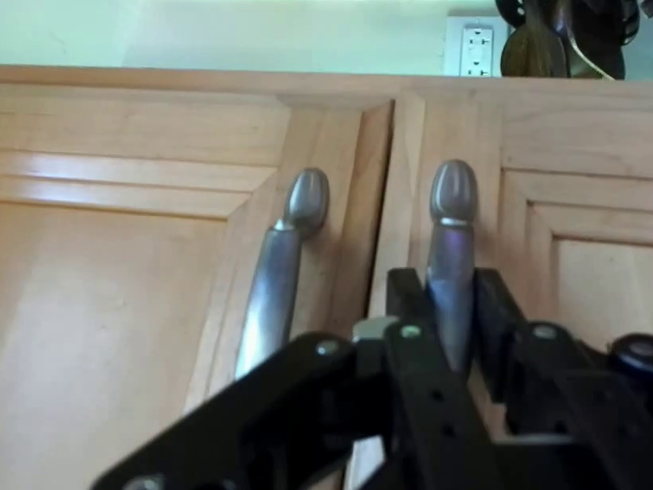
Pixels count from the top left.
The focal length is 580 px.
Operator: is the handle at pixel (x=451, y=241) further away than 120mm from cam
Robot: Yes.
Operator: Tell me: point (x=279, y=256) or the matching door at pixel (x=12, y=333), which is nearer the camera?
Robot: point (x=279, y=256)
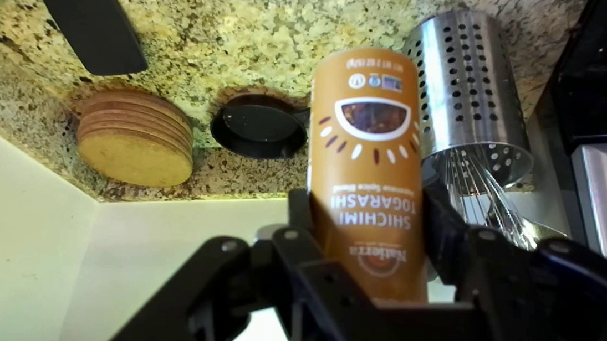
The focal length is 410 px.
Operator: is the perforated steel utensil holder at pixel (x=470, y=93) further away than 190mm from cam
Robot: Yes.
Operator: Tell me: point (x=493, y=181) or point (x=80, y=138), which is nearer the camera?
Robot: point (x=493, y=181)
